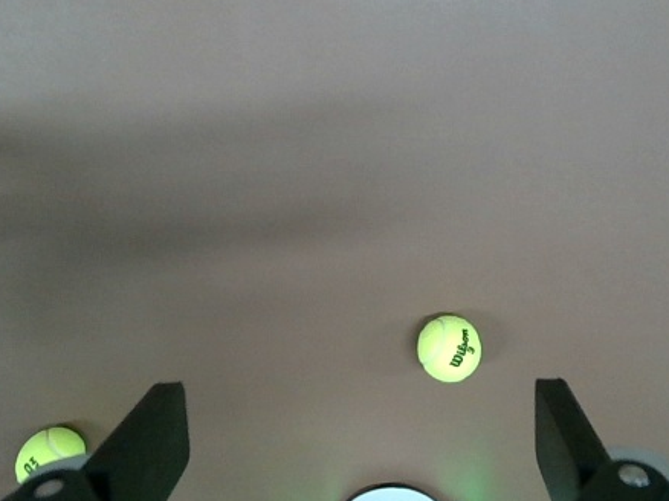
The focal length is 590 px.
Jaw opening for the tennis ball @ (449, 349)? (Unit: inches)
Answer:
2.8
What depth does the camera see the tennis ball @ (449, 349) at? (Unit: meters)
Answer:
0.617
